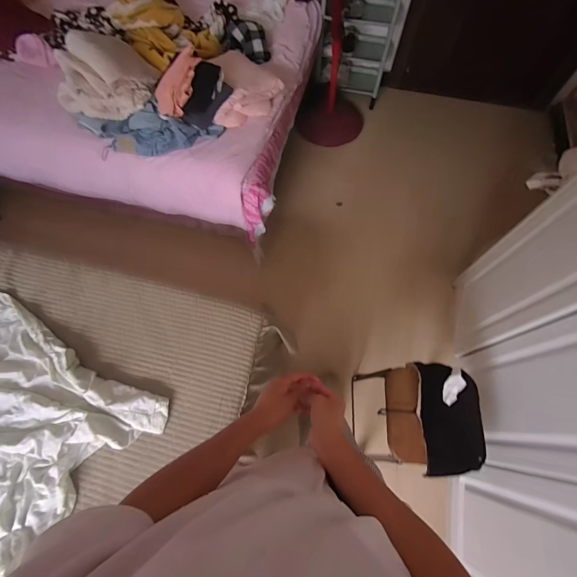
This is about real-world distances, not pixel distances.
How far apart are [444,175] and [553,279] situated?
4.232 feet

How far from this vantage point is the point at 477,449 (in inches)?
35.99

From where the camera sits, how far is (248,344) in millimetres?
1022

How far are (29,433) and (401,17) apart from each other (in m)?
2.754

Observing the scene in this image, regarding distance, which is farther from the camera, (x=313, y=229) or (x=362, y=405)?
(x=313, y=229)

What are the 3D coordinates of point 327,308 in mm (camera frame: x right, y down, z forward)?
(249, 126, 1983)

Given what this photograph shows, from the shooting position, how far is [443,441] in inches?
36.06

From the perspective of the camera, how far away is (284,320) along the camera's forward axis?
1.989m

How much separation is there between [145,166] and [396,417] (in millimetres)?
1393

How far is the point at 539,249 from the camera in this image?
3.289 feet

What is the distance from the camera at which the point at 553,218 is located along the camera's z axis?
0.967 m

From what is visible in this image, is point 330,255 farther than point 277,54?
Yes

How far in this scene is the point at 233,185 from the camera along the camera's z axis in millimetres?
1395

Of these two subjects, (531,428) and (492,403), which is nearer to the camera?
(531,428)

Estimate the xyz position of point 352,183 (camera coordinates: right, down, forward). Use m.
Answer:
(0.453, -0.742, 2.176)

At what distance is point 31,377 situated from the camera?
0.954 metres

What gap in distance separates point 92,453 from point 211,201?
1064 mm

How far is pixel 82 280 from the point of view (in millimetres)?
1102

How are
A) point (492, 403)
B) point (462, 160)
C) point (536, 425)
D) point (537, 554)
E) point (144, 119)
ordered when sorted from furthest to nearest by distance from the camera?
point (462, 160) > point (144, 119) > point (492, 403) > point (536, 425) > point (537, 554)

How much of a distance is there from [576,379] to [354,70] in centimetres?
210.5

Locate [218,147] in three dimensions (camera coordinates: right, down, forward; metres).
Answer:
(-0.307, -0.613, 1.339)

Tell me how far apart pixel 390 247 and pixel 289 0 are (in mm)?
1552

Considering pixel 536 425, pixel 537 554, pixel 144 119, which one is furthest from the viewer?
pixel 144 119
